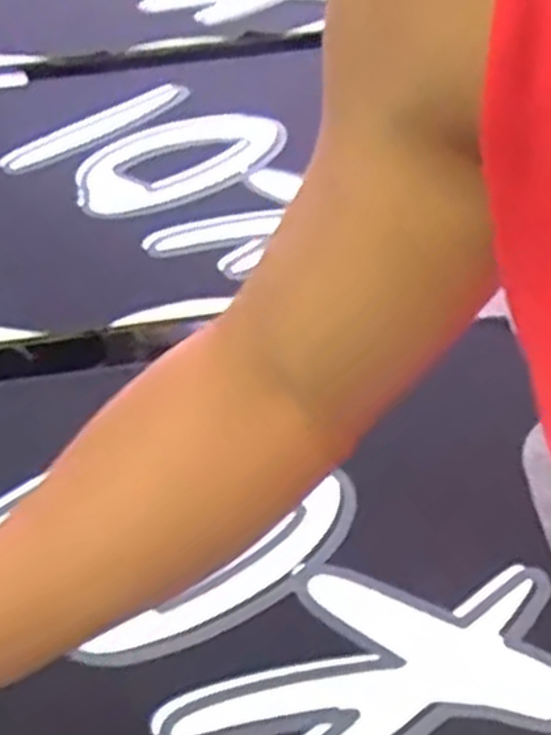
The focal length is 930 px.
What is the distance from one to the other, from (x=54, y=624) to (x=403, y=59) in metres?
0.287

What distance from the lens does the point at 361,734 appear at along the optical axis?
0.567m

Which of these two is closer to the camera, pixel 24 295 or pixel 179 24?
pixel 24 295

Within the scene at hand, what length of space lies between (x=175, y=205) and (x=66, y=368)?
0.222 meters

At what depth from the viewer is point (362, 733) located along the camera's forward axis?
56.7cm

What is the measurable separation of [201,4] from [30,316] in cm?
54.7

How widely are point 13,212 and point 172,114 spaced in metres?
0.215

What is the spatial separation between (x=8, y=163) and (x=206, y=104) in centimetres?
22.1

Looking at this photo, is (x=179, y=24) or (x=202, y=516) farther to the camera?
(x=179, y=24)

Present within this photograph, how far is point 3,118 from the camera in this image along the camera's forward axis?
1054 mm

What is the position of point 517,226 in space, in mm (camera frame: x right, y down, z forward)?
(71, -42, 273)

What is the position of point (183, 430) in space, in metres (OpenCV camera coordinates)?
(-0.040, 0.028, 0.412)

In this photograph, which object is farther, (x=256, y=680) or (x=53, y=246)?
(x=53, y=246)

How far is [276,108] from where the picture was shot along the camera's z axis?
1022mm

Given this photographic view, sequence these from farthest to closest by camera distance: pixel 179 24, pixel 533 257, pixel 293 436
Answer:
1. pixel 179 24
2. pixel 293 436
3. pixel 533 257

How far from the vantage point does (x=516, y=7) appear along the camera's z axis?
0.234 metres

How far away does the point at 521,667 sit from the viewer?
58.5cm

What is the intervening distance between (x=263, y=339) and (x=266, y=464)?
2.59 inches

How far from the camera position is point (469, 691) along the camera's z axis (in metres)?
0.579

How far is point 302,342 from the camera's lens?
373mm

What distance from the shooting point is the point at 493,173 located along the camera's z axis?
10.47 inches

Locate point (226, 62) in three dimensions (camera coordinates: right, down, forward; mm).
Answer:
(-55, -348, 1079)

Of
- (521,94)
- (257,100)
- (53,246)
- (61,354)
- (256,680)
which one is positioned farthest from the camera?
(257,100)
